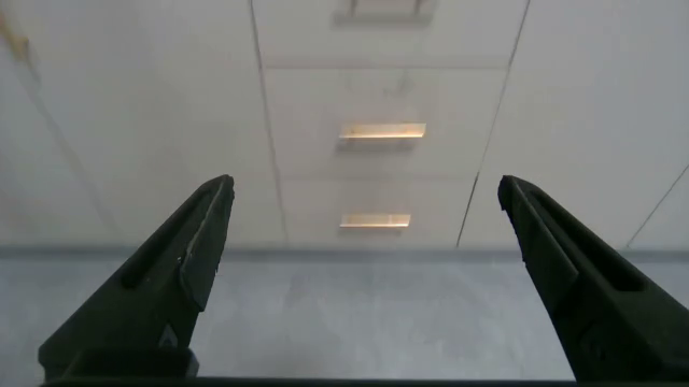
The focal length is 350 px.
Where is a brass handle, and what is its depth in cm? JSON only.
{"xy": [355, 220], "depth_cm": 79.9}
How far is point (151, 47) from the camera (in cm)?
53.3
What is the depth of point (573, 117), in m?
0.617
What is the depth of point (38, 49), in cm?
53.7
